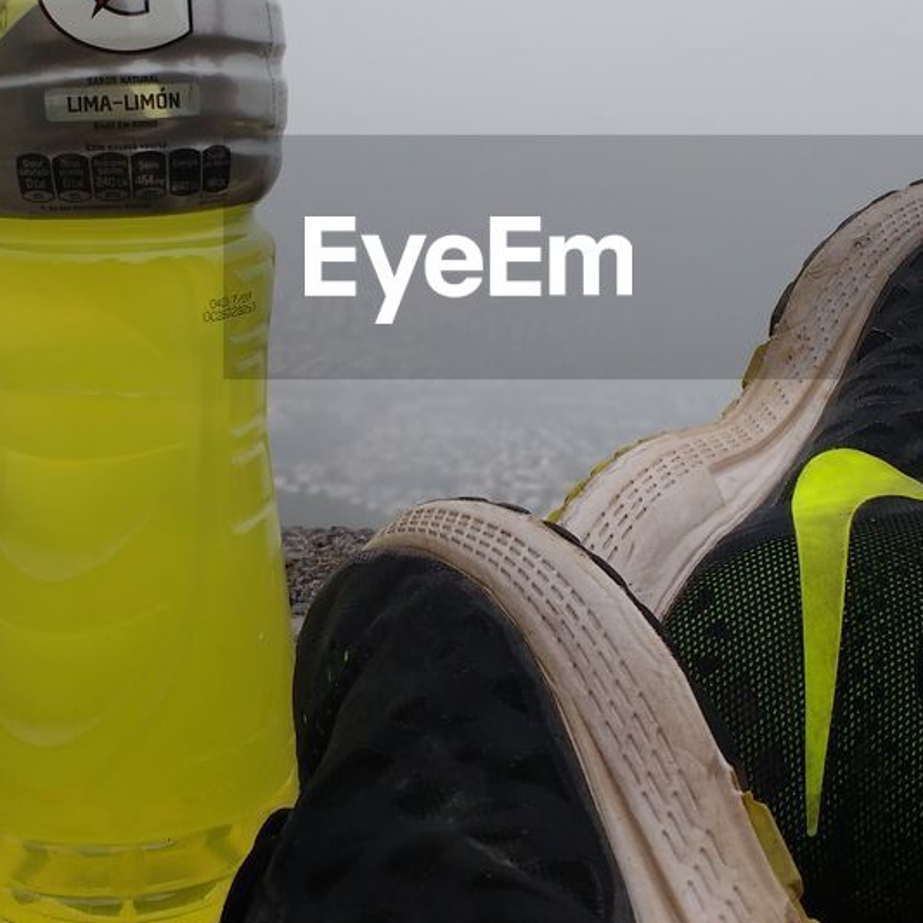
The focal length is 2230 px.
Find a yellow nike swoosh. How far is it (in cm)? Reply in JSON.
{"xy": [828, 582], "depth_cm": 42.0}
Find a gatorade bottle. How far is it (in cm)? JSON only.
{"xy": [108, 342], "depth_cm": 46.9}
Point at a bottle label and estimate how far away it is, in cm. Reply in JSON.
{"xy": [99, 49], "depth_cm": 44.7}
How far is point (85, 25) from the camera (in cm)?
44.6
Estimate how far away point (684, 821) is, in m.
0.36
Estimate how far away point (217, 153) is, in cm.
46.4
